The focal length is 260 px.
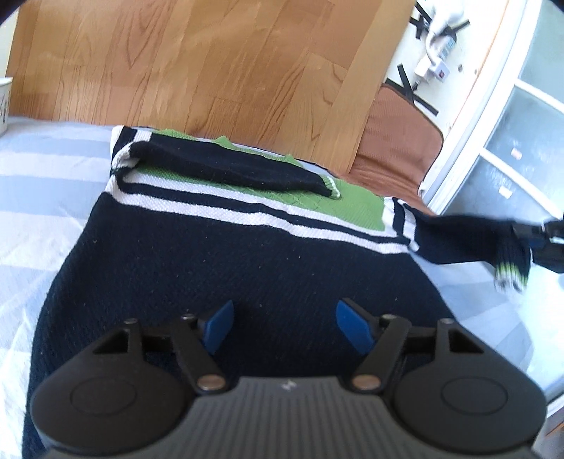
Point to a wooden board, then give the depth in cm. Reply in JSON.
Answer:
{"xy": [197, 60], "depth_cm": 34.1}

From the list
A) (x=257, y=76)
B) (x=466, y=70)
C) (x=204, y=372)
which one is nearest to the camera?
(x=204, y=372)

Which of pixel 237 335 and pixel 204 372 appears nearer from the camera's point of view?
pixel 204 372

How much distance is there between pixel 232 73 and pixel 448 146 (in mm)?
664

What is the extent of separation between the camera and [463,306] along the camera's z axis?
0.997 feet

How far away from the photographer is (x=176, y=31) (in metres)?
0.291

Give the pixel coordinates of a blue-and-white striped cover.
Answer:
[53, 198]

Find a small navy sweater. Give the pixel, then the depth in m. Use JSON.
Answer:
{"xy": [229, 254], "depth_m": 0.197}

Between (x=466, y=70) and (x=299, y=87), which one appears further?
(x=466, y=70)

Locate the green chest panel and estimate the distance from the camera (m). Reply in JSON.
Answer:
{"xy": [353, 208], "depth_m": 0.353}

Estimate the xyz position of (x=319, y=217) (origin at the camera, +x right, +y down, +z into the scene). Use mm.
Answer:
(38, -32, 300)

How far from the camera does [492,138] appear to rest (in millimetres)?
550

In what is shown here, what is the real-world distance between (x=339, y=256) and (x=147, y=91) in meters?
0.400

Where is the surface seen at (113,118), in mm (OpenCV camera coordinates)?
(-293, -214, 337)

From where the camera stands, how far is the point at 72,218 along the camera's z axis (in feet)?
0.527

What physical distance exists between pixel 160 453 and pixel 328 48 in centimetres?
55.4

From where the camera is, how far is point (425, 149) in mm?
651

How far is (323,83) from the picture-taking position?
1.451 ft

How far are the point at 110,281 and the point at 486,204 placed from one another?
2.761ft

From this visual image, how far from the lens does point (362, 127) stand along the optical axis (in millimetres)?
532

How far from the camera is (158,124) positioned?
38.5 cm
